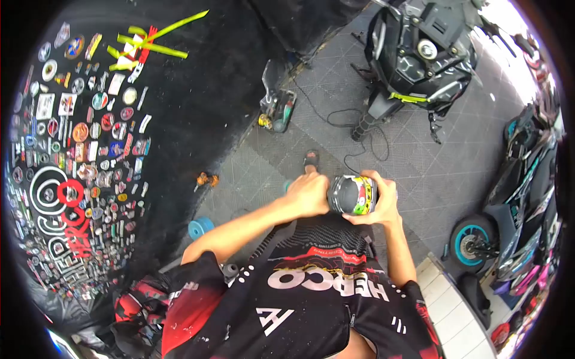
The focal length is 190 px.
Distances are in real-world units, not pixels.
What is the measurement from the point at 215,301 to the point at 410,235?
1656mm

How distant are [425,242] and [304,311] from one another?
1.663 metres

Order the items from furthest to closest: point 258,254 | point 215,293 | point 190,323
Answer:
point 258,254 → point 215,293 → point 190,323

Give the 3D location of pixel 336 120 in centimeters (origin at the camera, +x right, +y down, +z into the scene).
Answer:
(39.0, -47.9, 140.9)

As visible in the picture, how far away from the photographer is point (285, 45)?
1.084 m

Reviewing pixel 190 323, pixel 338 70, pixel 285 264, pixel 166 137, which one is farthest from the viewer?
pixel 338 70

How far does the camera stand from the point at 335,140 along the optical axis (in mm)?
1431

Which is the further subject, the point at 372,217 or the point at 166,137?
the point at 166,137

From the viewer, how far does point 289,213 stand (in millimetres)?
355

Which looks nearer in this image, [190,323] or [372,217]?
[190,323]

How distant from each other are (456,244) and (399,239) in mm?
1613

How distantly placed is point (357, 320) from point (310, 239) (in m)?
0.210

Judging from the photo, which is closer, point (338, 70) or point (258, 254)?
point (258, 254)

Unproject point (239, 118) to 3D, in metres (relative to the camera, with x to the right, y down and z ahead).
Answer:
(-0.395, -0.502, 1.405)

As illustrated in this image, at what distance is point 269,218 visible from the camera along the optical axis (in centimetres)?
35.2

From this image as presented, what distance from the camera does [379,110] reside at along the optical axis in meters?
0.845

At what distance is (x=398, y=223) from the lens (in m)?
0.354

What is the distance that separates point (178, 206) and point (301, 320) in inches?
66.33

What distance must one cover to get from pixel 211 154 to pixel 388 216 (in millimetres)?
1476

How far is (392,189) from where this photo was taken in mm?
343

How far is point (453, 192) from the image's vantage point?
1177 mm

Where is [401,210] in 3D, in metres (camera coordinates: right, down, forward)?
(0.945, 0.255, 1.317)

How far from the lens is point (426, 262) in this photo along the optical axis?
1165 millimetres
